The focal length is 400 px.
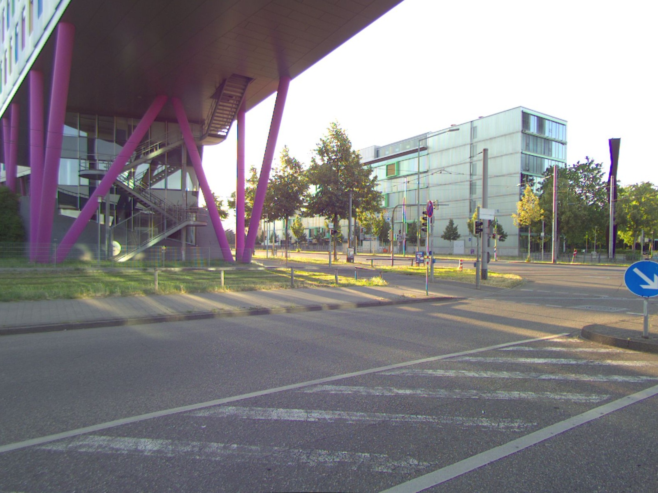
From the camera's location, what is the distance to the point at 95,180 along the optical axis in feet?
108

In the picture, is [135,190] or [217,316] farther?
[135,190]

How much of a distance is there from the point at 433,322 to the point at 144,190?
104ft

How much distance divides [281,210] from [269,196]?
237 cm

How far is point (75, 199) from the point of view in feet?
106

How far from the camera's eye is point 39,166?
987 inches

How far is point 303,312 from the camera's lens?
985cm

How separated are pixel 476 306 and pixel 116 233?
1014 inches

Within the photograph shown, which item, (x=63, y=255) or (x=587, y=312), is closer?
(x=587, y=312)

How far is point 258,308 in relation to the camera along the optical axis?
1005 centimetres

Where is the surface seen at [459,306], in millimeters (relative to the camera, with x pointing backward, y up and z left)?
(-11463, -1608, -3641)

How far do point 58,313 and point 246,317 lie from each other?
3.96 m

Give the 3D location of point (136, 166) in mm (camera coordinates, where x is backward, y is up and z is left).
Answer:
(-35437, 6876, 17185)

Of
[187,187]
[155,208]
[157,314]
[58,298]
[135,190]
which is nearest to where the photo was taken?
[157,314]

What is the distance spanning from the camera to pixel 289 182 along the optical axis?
49.9 metres

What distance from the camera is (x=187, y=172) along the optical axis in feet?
116

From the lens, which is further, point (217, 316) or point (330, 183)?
point (330, 183)

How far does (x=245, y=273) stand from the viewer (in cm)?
2037

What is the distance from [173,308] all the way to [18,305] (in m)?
3.54

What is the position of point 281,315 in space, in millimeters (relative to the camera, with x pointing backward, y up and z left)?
(-9342, -1542, 1115)

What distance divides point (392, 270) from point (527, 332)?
17034 mm

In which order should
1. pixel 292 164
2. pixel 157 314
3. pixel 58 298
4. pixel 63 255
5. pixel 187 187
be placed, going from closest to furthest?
1. pixel 157 314
2. pixel 58 298
3. pixel 63 255
4. pixel 187 187
5. pixel 292 164

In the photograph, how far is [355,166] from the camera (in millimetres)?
38838
